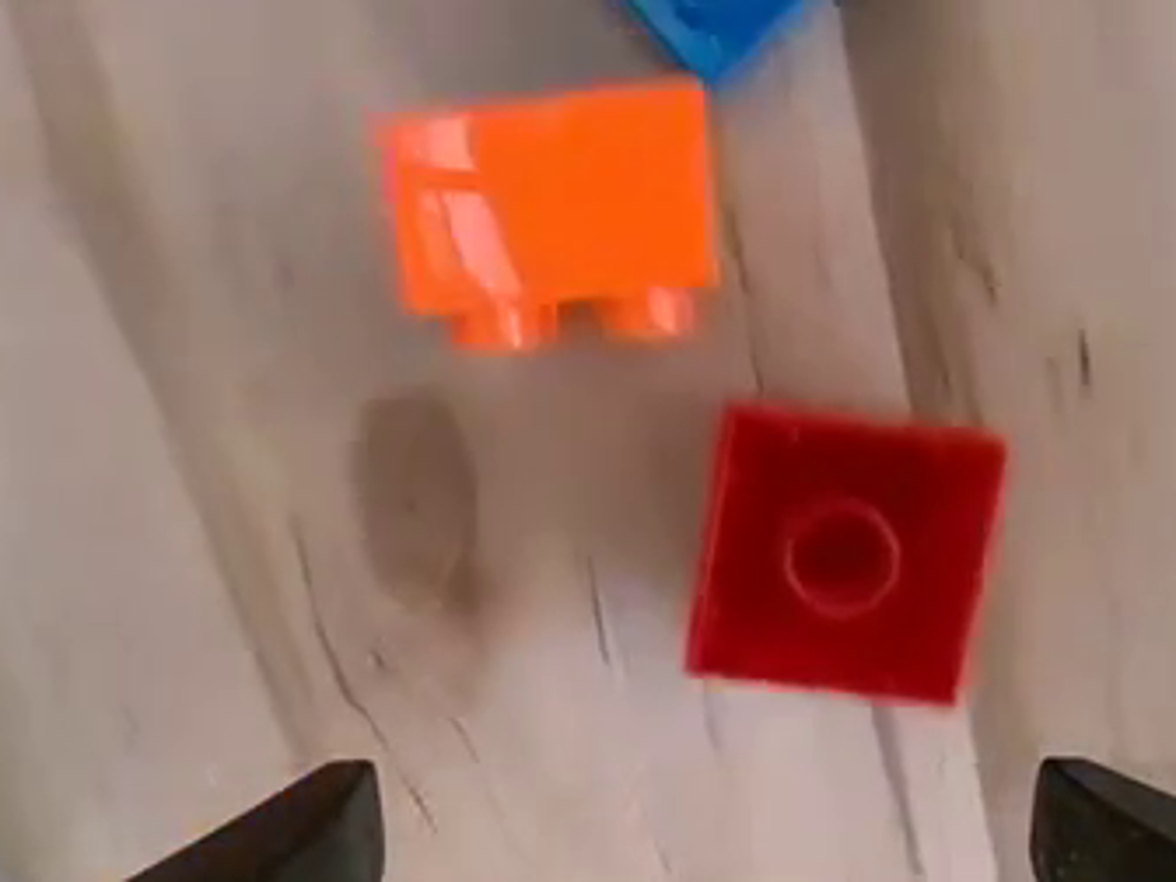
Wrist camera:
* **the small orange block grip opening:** 1.9 centimetres
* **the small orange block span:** 3.1 centimetres
